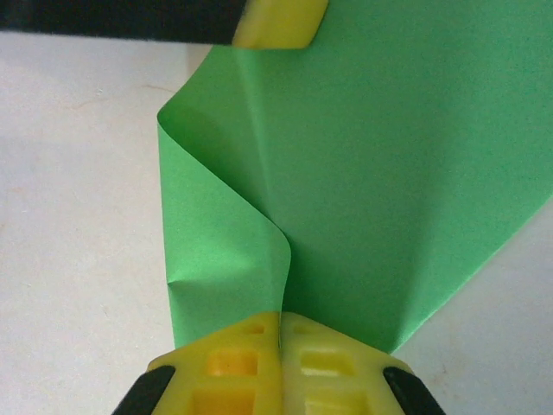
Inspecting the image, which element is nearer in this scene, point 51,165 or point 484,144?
point 484,144

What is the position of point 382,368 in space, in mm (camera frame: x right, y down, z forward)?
(20, 30, 63)

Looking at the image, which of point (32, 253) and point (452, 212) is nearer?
point (452, 212)

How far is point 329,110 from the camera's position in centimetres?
9.2

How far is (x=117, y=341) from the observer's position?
13.2 cm

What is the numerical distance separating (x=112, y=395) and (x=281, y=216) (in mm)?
104

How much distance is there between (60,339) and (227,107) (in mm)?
127

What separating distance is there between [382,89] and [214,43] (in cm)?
4.6

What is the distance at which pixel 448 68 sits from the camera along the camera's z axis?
3.12 inches

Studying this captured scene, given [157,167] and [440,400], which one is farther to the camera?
[157,167]

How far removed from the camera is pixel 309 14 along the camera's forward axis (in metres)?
0.082

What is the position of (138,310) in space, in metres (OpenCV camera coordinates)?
(-0.051, 0.039, 0.126)

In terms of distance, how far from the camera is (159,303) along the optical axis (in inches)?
4.79

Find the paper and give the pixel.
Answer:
(388, 172)

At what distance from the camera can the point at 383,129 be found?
3.39 inches

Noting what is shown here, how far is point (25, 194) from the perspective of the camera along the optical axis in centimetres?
16.1

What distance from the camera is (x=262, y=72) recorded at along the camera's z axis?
102mm

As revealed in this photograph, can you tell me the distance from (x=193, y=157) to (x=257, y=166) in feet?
0.078
